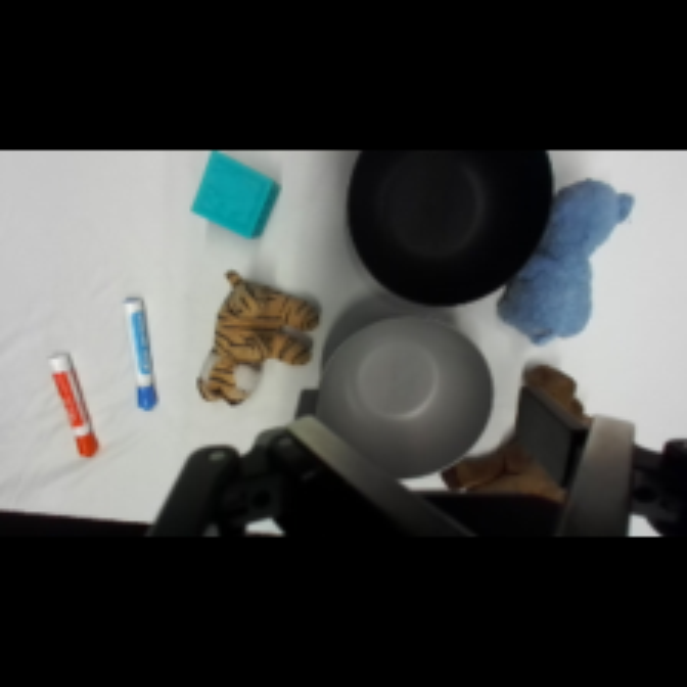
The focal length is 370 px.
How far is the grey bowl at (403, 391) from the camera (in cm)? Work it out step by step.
Physical size: about 17.2 cm
Edge pixels: (346, 341), (474, 442)
Apparent size = sqrt((474 - 346)^2 + (442 - 341)^2) = 163 px
Depth = focal length * physical size / apparent size = 370 * 17.2 / 163 = 39.0 cm
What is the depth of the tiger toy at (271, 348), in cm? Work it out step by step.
Physical size: about 9.3 cm
Edge pixels: (216, 334), (308, 358)
Apparent size = sqrt((308 - 216)^2 + (358 - 334)^2) = 95 px
Depth = focal length * physical size / apparent size = 370 * 9.3 / 95 = 36.2 cm
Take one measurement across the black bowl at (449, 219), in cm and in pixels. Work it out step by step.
Physical size: about 17.4 cm
Edge pixels: (351, 228), (544, 228)
Apparent size = 544 - 351 = 193 px
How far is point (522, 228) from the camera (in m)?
0.347
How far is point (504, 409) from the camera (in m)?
0.437
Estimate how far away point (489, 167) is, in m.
0.362
